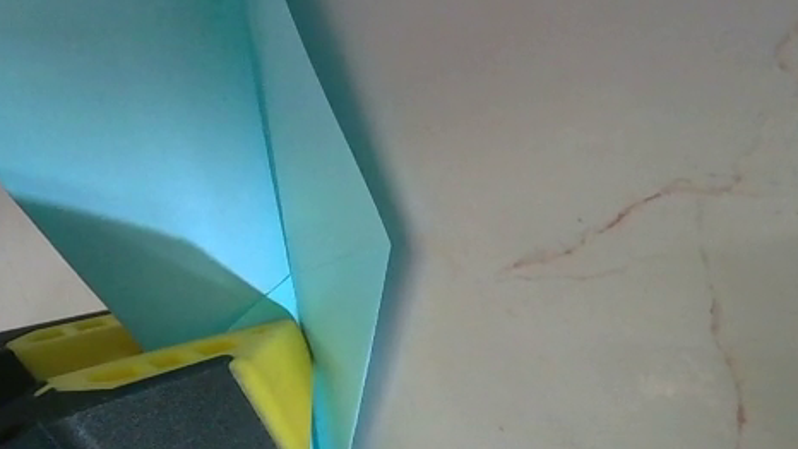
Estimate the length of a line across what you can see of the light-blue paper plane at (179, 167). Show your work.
Physical span ≈ 7.4 cm
Edges: (70, 263), (307, 55)
Span in pixels = sqrt((307 - 70)^2 + (263 - 55)^2) = 315 px
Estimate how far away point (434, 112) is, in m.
0.12
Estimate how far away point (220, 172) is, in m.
0.16
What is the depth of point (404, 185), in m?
0.14
